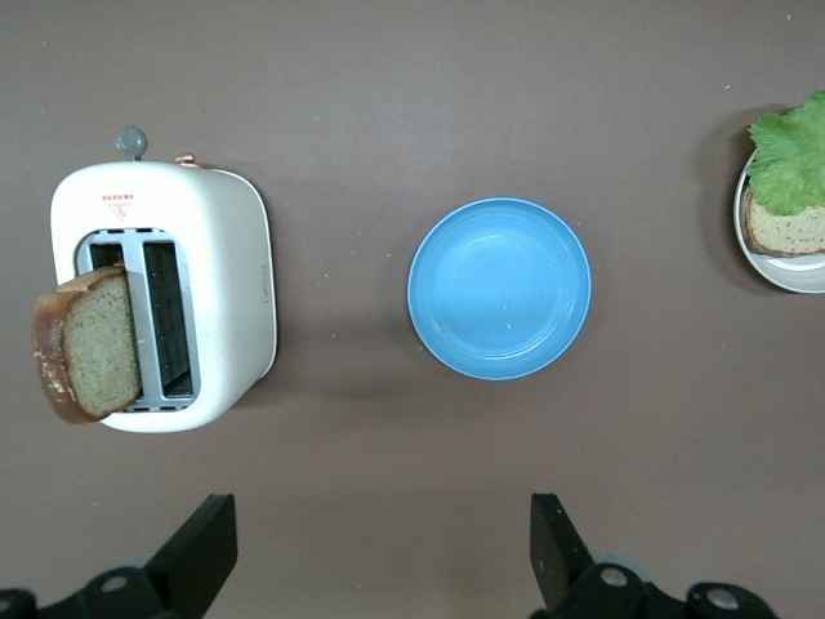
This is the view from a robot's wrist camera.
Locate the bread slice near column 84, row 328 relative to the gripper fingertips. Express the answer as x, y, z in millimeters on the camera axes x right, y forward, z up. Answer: [-225, 186, 53]
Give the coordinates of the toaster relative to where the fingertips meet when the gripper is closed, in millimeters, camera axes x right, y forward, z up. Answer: [-169, 220, 132]
